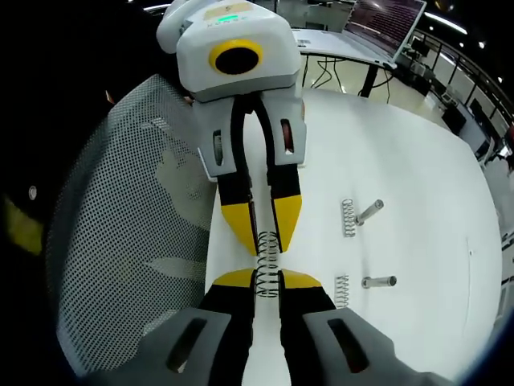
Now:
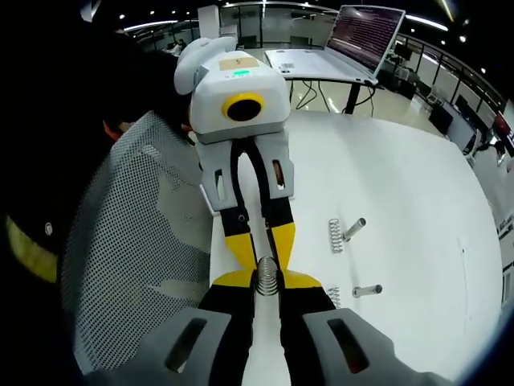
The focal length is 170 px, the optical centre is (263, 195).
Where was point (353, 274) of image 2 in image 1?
[365, 262]
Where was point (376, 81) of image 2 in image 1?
[395, 66]
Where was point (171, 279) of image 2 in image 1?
[168, 256]
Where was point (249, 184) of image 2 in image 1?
[258, 157]
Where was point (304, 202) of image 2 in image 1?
[316, 179]
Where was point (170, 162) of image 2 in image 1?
[174, 130]
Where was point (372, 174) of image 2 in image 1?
[387, 159]
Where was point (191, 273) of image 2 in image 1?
[190, 250]
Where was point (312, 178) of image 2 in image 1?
[325, 155]
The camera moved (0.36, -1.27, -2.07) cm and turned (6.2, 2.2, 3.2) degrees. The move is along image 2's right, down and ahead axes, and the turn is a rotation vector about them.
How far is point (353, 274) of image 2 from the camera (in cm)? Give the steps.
In image 1: (365, 262)
Lens distortion: too large to triangulate
Depth: about 20.4 cm
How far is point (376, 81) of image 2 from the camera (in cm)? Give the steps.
In image 1: (395, 66)
Lens distortion: too large to triangulate
Depth: about 27.6 cm
